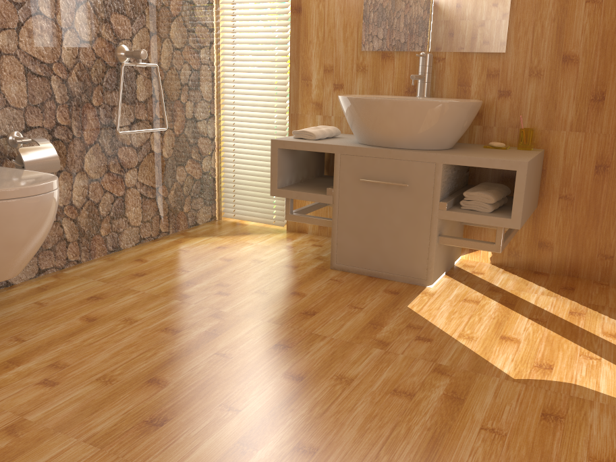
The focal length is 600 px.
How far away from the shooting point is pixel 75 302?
228 cm

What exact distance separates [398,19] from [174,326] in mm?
1789

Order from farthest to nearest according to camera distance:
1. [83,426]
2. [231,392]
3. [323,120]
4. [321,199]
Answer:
[323,120], [321,199], [231,392], [83,426]

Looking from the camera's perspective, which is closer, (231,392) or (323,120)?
(231,392)

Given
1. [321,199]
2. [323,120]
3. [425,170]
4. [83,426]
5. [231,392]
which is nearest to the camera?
[83,426]

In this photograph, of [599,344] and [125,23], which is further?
[125,23]

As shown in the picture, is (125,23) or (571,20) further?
(125,23)

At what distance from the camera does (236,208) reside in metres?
3.53

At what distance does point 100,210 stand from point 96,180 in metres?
0.14

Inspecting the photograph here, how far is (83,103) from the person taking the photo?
258 centimetres

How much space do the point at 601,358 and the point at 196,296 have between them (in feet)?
4.83

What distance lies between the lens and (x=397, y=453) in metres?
1.41

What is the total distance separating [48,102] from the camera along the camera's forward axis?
7.97 ft

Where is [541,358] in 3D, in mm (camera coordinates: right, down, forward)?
(754, 412, 1919)

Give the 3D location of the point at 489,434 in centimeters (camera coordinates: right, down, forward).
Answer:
(46, 51, 150)

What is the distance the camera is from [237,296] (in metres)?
2.39

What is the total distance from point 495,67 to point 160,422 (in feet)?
6.89

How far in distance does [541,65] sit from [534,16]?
0.21 m

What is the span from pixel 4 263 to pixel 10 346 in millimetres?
264

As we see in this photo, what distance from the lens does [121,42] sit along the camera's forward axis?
272 centimetres

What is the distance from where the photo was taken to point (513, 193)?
2781 millimetres

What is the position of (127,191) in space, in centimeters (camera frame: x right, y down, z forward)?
(-87, -19, 289)

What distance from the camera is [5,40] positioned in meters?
2.23
